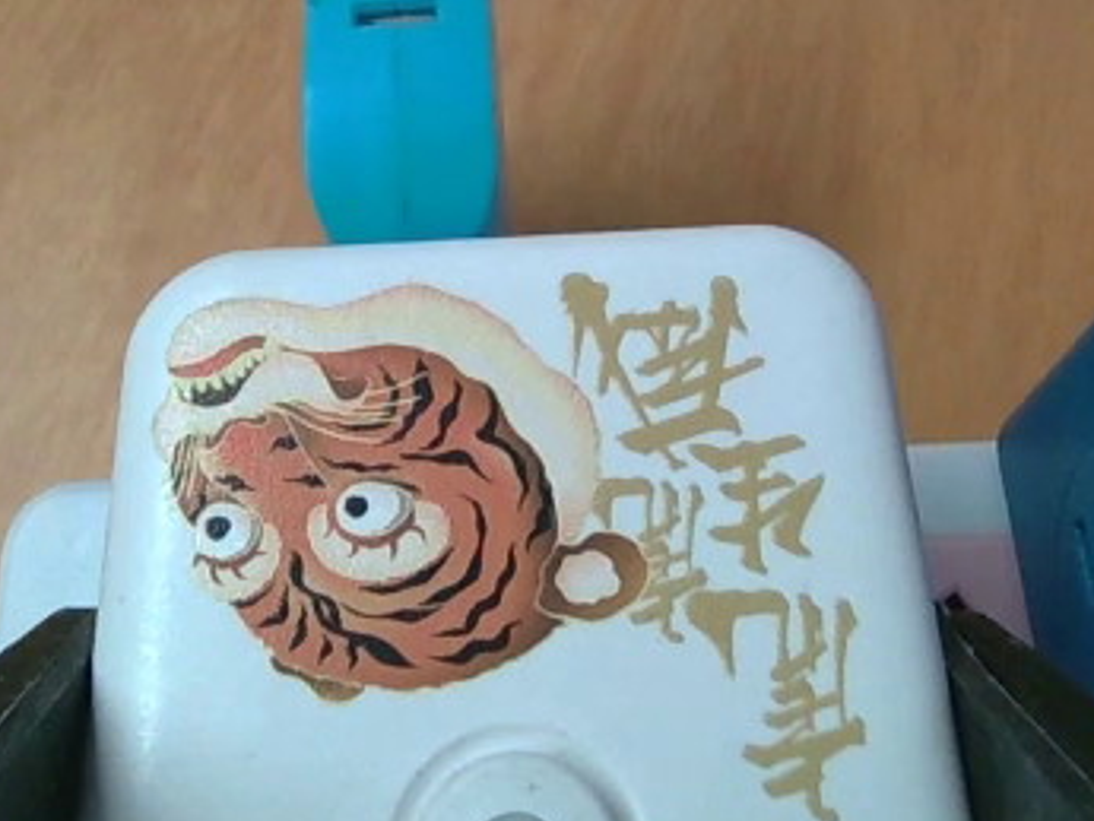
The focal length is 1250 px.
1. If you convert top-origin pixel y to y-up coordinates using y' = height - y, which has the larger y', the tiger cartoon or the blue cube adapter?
the blue cube adapter
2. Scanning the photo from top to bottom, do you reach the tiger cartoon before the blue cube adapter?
no
